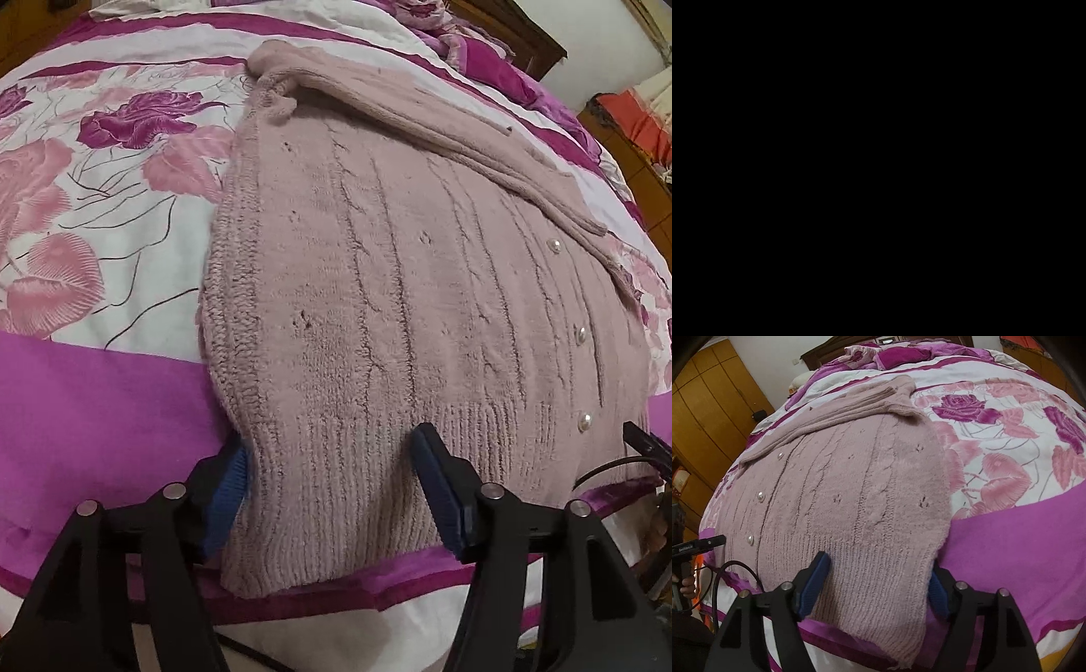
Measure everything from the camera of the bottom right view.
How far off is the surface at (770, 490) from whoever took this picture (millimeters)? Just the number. 174
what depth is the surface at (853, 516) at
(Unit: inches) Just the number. 4.6
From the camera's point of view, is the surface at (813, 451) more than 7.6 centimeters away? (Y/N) Y
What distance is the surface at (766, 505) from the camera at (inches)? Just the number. 6.5
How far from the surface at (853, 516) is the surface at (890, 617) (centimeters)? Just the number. 7.5
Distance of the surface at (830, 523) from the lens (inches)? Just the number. 4.8
